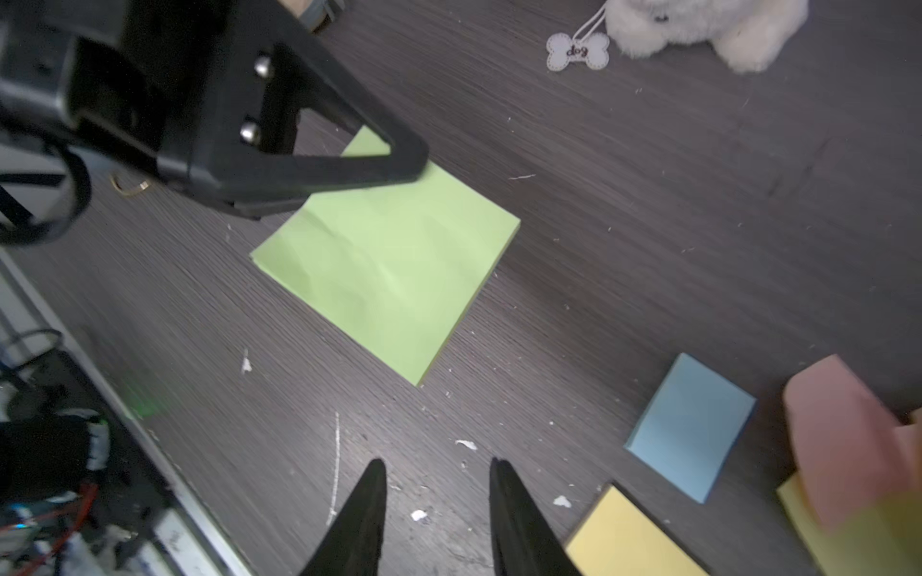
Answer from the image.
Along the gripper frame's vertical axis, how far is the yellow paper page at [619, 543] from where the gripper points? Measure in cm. 14.4 centimetres down
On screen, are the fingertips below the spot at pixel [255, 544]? no
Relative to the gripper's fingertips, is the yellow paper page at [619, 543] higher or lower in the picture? lower
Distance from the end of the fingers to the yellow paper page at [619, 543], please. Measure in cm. 19.3 centimetres
